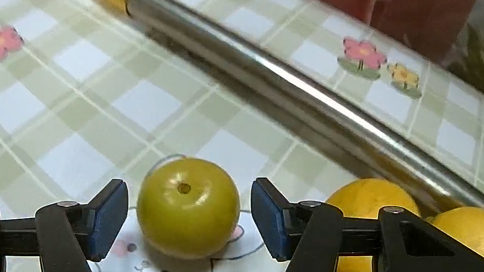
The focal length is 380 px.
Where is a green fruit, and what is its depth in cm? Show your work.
Position in the image: (188, 204)
Opposite edges: (138, 198), (238, 218)
Apparent size = √((238 - 138)² + (218 - 198)²) = 102 px
Physical size ≈ 4.6 cm
Depth = focal length · physical size / apparent size = 380 · 4.6 / 102 = 17.1 cm
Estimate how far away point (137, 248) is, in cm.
18.1
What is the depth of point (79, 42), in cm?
28.3
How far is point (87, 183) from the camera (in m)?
0.204
